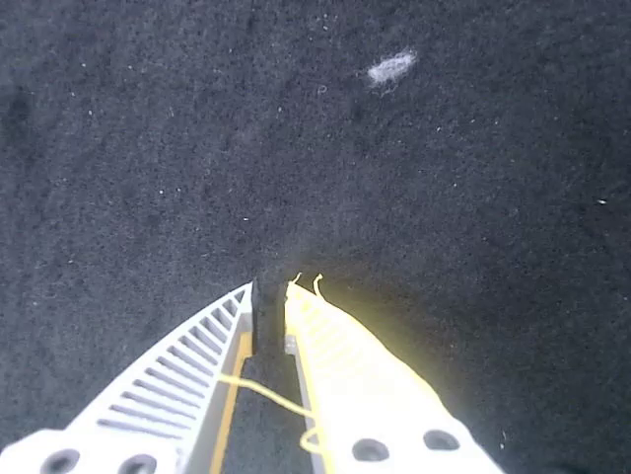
the spot at pixel 581,434 depth (from camera) (centimeters):
12.6
estimated depth of the spot at pixel 104,456 (centimeters):
6.8
the spot at pixel 189,18 depth from viewpoint (centimeters):
14.0
the spot at pixel 332,87 distance to camera (centimeters):
13.6
spatial distance the spot at pixel 332,87 to the spot at pixel 189,18 (centimeters):
5.0
the spot at pixel 92,163 camera range (centimeters):
14.0
lens-to-spot at pixel 276,359 distance (centimeters):
13.2
